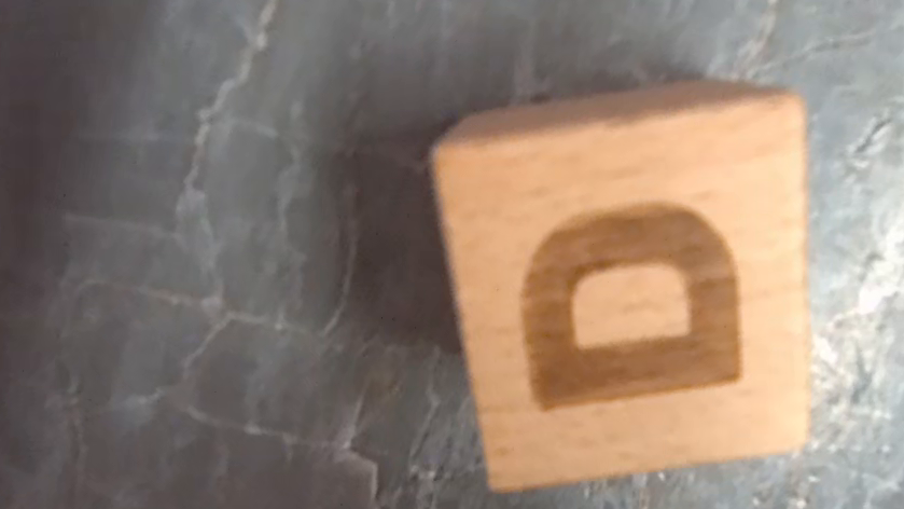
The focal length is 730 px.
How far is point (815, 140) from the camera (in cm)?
8.8
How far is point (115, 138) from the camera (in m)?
0.085
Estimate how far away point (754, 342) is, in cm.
6.4
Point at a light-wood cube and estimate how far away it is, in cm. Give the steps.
Position in the image: (622, 210)
Edges: (457, 306), (805, 257)
Span in pixels = sqrt((805 - 457)^2 + (306 - 257)^2) = 351 px
True span: about 3.0 cm
Depth = focal length * true span / span in pixels = 730 * 3.0 / 351 = 6.2 cm
